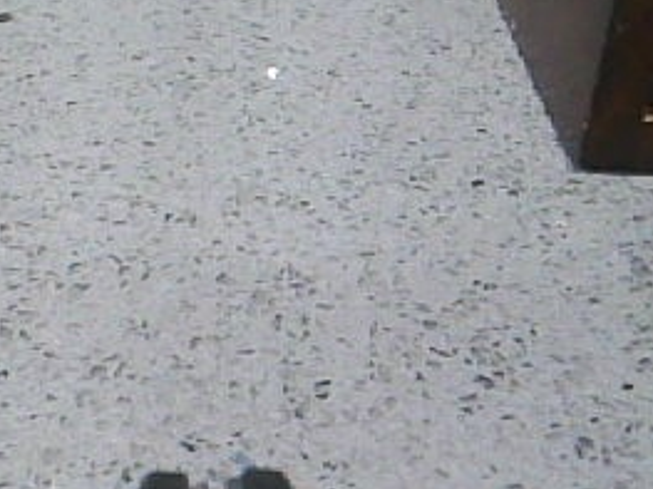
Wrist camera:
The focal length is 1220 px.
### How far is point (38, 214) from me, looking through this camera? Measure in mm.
235 mm from the camera.

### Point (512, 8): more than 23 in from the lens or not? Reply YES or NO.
NO

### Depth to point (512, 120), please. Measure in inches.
It's roughly 11.0 in from the lens.

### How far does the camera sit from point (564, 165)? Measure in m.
It's 0.264 m away.

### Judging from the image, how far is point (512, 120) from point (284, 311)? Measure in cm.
About 8.8 cm, straight-line.

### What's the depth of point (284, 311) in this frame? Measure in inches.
About 8.6 in from the camera.

